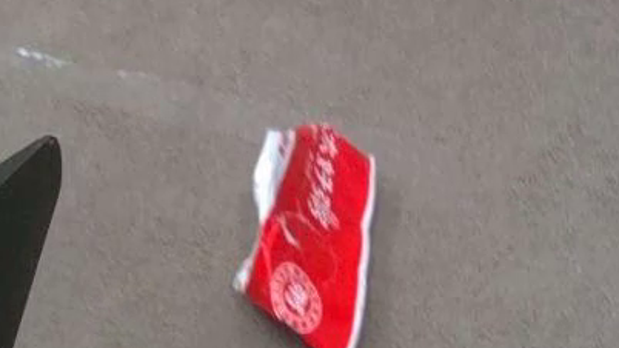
How long is the crumpled red-and-white wrapper in reality? Around 0.151 m.
Distance of the crumpled red-and-white wrapper from the lens? Around 0.539 m.
